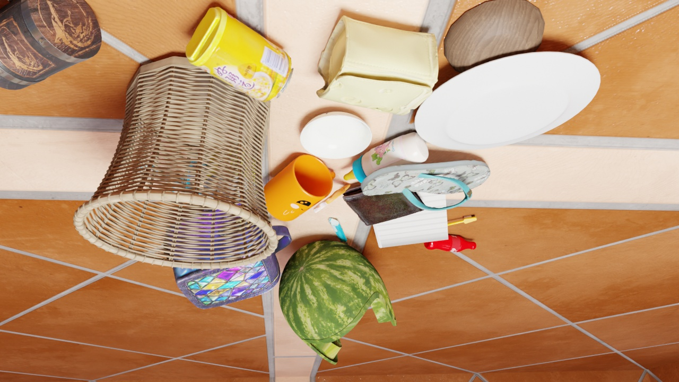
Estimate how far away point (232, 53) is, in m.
0.517
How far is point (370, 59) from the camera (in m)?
0.531
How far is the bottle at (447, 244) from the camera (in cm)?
106.5
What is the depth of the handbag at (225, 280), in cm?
94.3
